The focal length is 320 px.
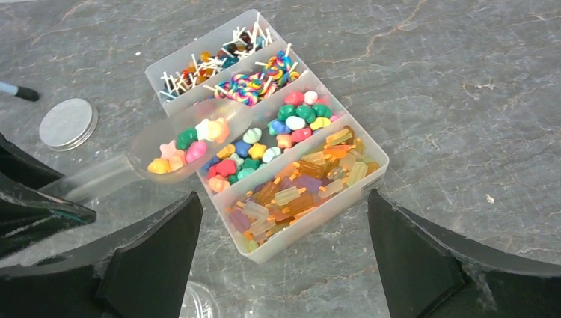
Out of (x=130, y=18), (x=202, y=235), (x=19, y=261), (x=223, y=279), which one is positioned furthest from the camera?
(x=130, y=18)

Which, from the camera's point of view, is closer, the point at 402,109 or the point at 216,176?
the point at 216,176

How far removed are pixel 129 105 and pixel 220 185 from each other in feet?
0.761

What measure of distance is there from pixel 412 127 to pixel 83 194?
35.1 centimetres

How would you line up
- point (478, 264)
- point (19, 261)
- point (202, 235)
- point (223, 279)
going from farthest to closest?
point (19, 261) > point (202, 235) > point (223, 279) > point (478, 264)

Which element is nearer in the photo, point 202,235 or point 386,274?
point 386,274

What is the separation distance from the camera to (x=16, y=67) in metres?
0.564

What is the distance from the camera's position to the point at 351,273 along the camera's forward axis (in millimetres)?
328

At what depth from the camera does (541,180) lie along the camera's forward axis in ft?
1.099

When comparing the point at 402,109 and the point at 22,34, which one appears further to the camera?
the point at 22,34

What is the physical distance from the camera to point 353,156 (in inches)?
13.44

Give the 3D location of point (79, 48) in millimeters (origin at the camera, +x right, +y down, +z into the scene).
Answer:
(-343, -189, 558)

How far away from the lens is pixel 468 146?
1.198 feet

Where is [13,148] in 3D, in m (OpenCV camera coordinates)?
(-0.198, -0.008, 0.242)

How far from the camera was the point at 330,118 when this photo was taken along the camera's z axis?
38.0 centimetres

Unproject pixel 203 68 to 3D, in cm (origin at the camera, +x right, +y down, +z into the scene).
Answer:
(-10.3, -12.2, 44.0)

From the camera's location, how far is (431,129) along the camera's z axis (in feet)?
1.252

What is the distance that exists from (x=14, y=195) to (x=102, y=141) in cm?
26.5

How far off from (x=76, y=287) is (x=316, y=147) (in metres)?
0.311

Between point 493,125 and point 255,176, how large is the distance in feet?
0.927

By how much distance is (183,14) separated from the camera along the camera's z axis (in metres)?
0.552

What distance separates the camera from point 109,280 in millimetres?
73
